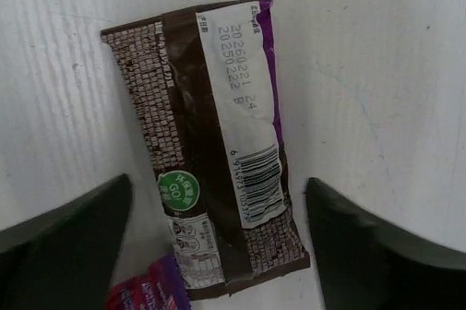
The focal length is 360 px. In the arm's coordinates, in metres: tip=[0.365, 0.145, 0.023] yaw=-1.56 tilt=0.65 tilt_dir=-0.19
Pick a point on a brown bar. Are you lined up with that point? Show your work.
Brown bar: at (214, 149)
Going straight down, the gripper lands at: (216, 185)
Gap right in the picture ~ -0.003 m
Gap up in the picture ~ 0.020 m
Picture right, in the arm's axes = (cos(yaw), sin(yaw)) = (cos(-1.56), sin(-1.56)) = (0.011, -1.000)
Picture up, in the arm's axes = (-sin(yaw), cos(yaw)) = (1.000, 0.011)
Move = gap right * picture right + gap up * picture up = -0.003 * (0.011, -1.000) + 0.020 * (1.000, 0.011) = (0.020, 0.003) m
Goal = tip + move = (0.365, 0.145) + (0.020, 0.003) = (0.385, 0.148) m
Length of the move = sqrt(0.020**2 + 0.003**2) = 0.02022 m
Lined up (within 0.02 m)? 0.02022 >= 0.02, so no
